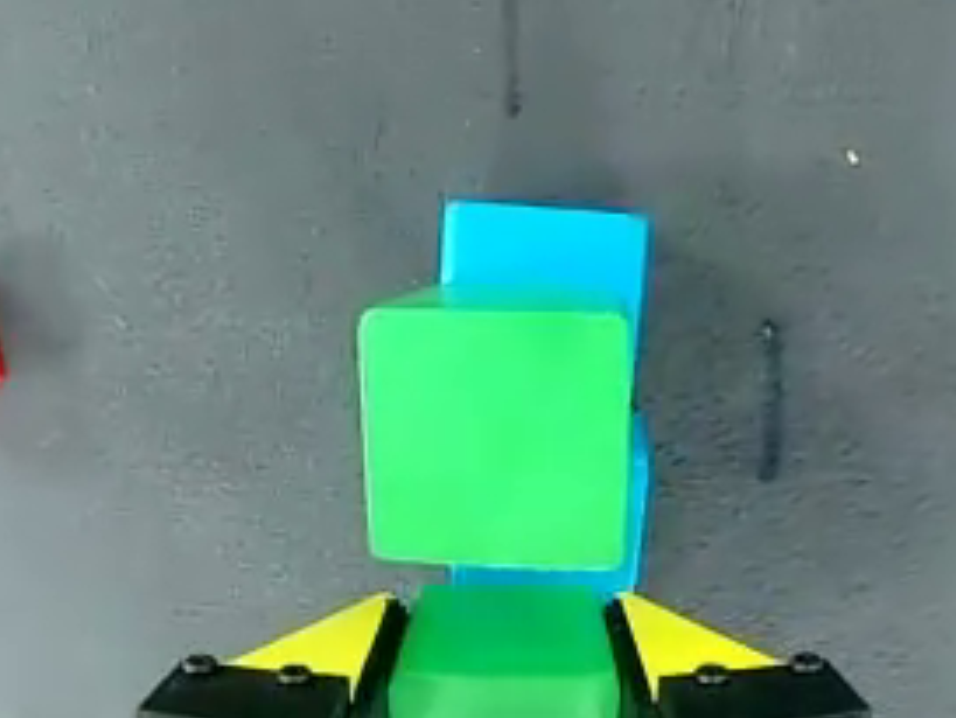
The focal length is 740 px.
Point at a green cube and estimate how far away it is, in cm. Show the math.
Location: (495, 397)
Edge pixels: (365, 424), (628, 435)
Span in pixels = √((628 - 365)² + (435 - 424)²) = 263 px
Actual span ≈ 2.9 cm
Distance = focal length × actual span / span in pixels = 740 × 2.9 / 263 = 8.2 cm
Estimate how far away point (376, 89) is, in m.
0.133
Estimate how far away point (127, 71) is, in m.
0.139
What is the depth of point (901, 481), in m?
0.131
